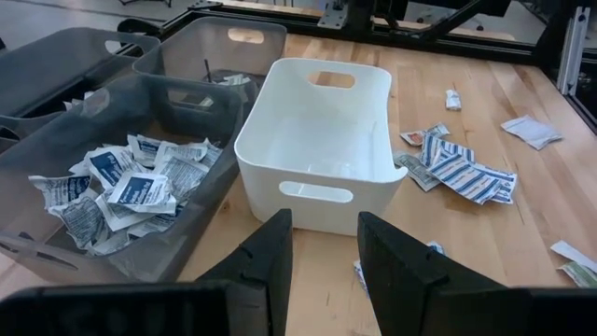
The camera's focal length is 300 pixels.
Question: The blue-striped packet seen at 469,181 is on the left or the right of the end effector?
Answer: Right.

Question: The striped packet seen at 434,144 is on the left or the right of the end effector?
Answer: Right.

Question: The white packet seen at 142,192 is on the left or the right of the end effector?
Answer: Left.

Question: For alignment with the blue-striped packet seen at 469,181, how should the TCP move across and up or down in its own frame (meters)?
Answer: 0.173 m to the right, then 0.067 m down.

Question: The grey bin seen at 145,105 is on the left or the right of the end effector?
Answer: Left.

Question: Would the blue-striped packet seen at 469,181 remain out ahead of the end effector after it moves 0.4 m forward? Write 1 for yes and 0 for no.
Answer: 0

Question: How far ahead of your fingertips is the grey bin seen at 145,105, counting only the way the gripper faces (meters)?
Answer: Approx. 0.242 m.

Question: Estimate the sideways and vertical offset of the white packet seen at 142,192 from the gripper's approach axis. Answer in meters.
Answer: 0.143 m to the left, then 0.047 m down.

